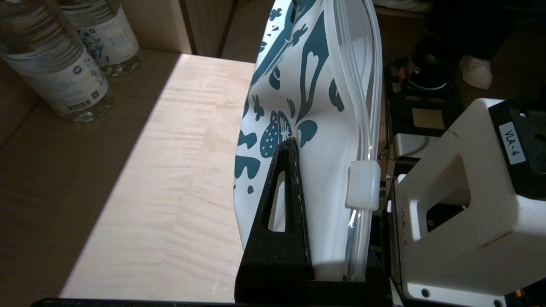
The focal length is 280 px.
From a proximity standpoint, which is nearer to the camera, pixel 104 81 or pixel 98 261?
pixel 98 261

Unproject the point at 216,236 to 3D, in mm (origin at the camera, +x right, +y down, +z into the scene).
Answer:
(-57, 77, 278)

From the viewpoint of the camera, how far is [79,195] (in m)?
0.294

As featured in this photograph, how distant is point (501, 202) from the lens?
0.744 feet

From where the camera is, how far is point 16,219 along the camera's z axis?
0.278m

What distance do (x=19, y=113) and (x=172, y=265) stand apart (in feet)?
0.903

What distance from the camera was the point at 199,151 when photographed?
328 millimetres

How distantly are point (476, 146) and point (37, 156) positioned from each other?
0.474 metres

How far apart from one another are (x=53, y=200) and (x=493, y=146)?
43.6 centimetres

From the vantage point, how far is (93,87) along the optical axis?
0.315m

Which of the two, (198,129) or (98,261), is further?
(198,129)

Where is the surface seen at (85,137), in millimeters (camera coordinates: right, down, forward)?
(-227, -26, 332)

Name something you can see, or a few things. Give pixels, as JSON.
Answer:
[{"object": "white slider", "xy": [363, 185]}]

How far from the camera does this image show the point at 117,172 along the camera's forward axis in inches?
12.18

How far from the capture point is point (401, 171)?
493 millimetres

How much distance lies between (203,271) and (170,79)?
0.262m

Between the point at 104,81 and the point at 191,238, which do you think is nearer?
the point at 191,238

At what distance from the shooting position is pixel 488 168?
248 millimetres
